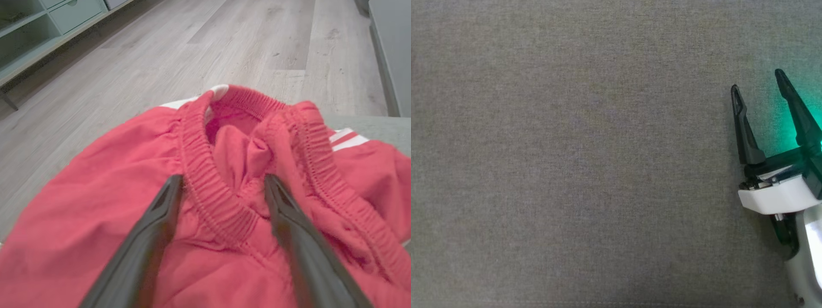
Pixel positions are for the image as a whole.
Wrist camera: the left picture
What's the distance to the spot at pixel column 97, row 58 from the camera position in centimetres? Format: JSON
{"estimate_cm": 153.3}

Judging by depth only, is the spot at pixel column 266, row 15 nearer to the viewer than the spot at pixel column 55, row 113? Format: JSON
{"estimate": false}

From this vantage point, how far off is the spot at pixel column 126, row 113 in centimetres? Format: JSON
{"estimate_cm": 98.8}

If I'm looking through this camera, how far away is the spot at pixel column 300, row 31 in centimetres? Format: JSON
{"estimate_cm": 116.6}

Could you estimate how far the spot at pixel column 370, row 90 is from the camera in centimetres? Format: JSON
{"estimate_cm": 73.9}

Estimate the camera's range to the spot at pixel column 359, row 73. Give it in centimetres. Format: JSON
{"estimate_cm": 81.6}

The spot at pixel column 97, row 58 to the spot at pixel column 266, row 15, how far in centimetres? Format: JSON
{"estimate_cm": 119.2}

